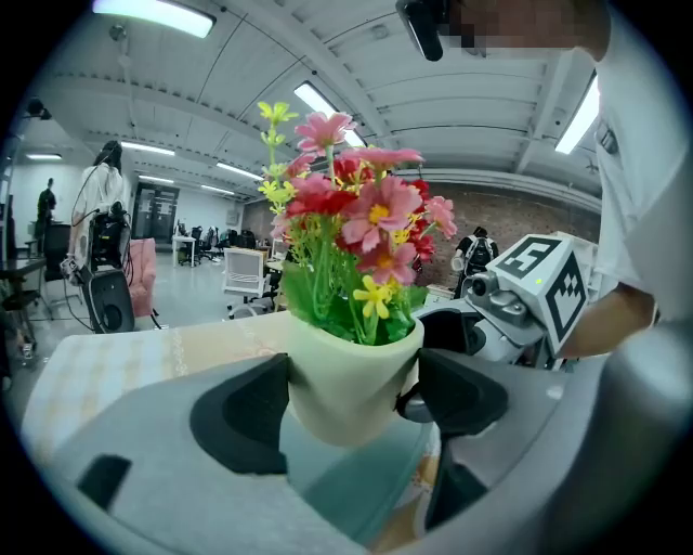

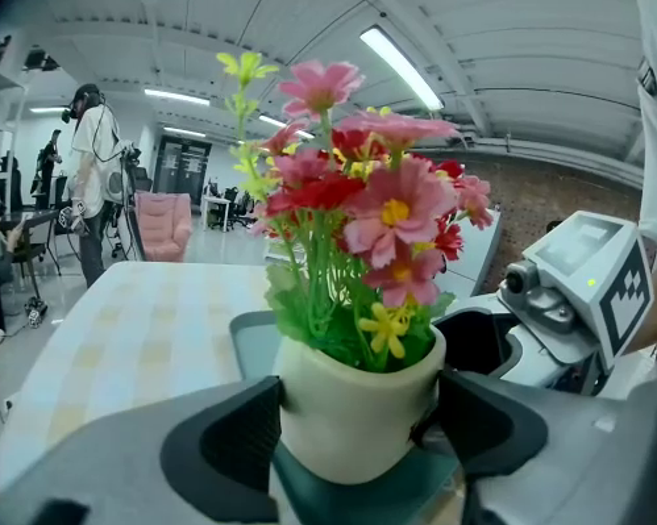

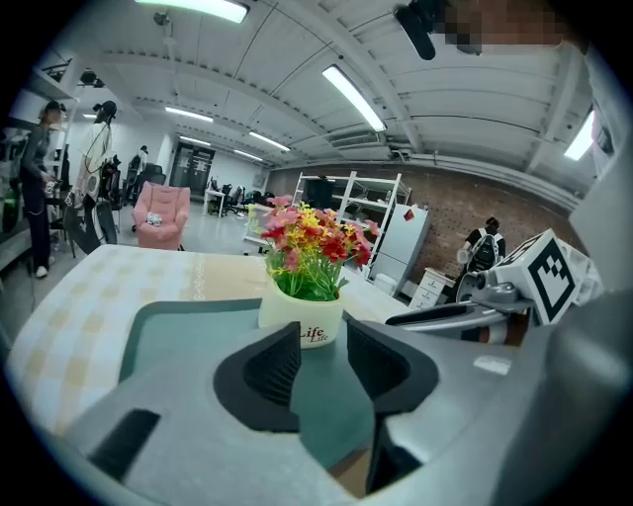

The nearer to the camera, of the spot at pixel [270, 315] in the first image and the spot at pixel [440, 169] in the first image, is the spot at pixel [270, 315] in the first image.
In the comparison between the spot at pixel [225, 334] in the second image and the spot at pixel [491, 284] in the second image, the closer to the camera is the spot at pixel [225, 334] in the second image.
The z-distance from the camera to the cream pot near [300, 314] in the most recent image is 17 centimeters.
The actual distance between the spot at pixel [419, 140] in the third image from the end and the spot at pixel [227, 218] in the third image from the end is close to 599 centimeters.
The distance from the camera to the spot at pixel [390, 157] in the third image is 261 centimeters.
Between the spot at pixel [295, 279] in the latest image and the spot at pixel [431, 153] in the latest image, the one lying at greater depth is the spot at pixel [431, 153] in the latest image.
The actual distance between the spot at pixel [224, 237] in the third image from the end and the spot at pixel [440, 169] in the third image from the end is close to 607 centimeters.
